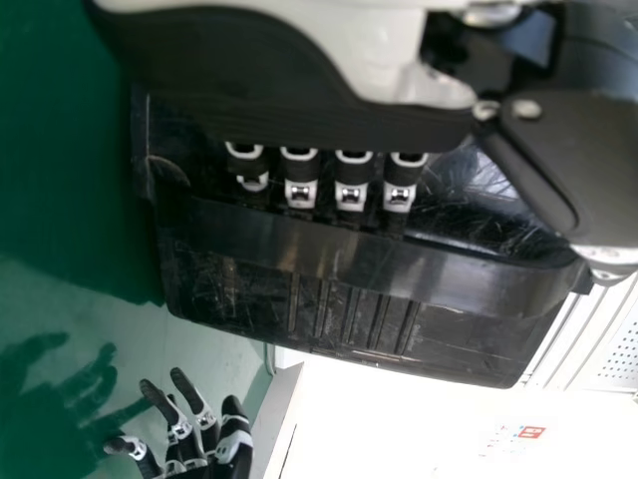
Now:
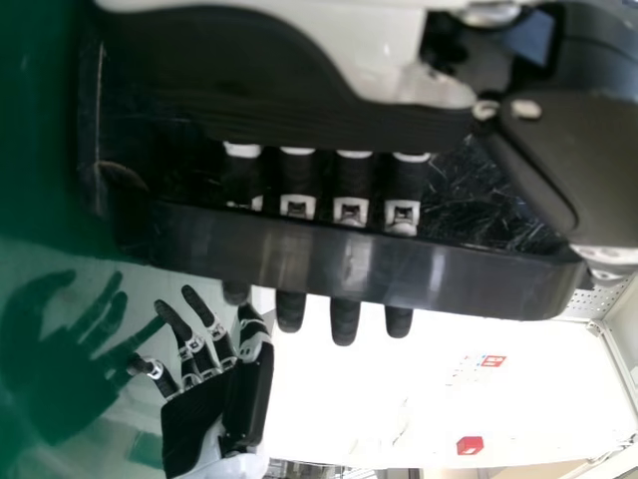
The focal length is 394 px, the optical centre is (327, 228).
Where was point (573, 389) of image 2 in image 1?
[616, 462]
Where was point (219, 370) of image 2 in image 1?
[204, 461]
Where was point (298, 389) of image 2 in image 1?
[323, 449]
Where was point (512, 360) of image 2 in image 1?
[552, 432]
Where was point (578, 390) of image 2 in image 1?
[621, 463]
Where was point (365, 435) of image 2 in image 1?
out of view
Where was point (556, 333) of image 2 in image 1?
[601, 405]
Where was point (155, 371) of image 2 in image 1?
[136, 452]
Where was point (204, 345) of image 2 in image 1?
[191, 433]
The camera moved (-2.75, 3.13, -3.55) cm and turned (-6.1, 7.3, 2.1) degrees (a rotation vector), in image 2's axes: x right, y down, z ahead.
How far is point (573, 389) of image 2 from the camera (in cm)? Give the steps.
In image 1: (616, 462)
Lens distortion: too large to triangulate
Depth: about 76.9 cm
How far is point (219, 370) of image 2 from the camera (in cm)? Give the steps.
In image 1: (204, 461)
Lens distortion: too large to triangulate
Depth: about 27.3 cm
